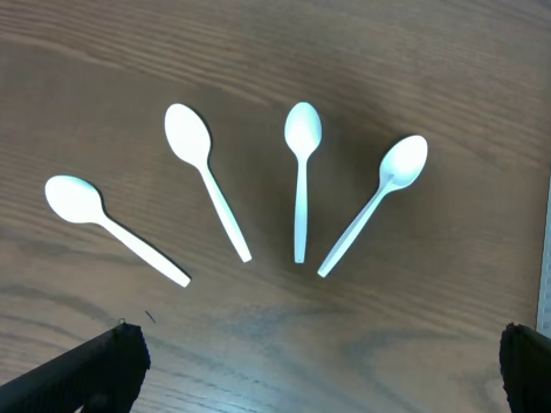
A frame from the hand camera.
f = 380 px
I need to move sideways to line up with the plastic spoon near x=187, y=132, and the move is 0.126 metres to the left.
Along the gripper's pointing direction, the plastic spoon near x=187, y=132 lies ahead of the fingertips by 0.290 metres.
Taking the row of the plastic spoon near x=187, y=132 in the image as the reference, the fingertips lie below it.
